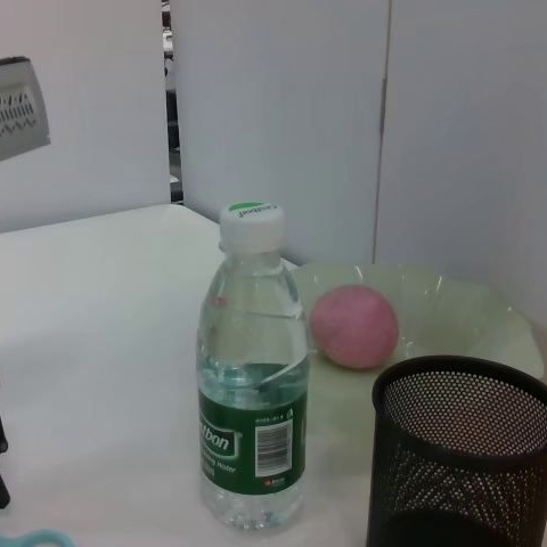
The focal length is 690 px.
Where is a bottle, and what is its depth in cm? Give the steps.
Location: (251, 333)
Edge pixels: (197, 366), (308, 366)
Apparent span = 308 − 197 = 111 px
Actual span ≈ 5.7 cm
Depth = focal length × actual span / apparent span = 690 × 5.7 / 111 = 35.4 cm
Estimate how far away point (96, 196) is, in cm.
92.3
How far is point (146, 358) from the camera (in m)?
0.567
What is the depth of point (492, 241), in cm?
51.6
